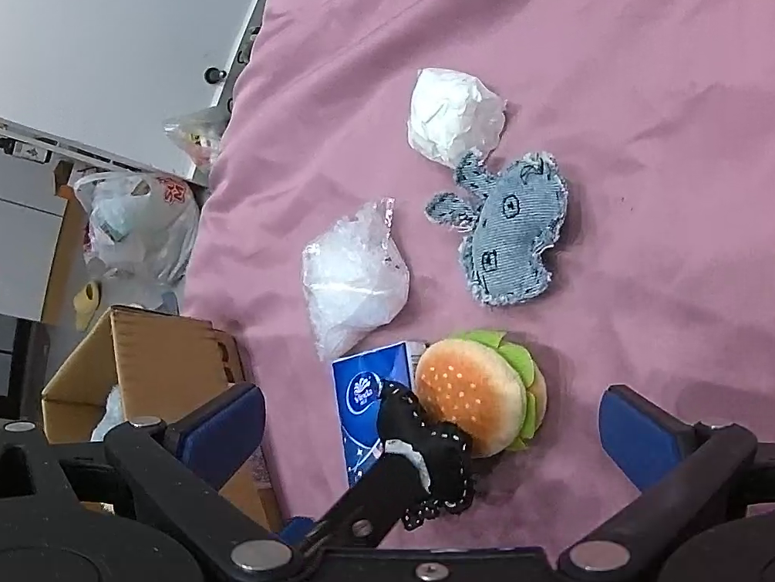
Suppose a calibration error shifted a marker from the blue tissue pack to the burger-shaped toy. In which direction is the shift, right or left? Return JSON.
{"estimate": "right"}

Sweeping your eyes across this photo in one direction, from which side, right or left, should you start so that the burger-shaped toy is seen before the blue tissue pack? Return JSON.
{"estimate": "right"}

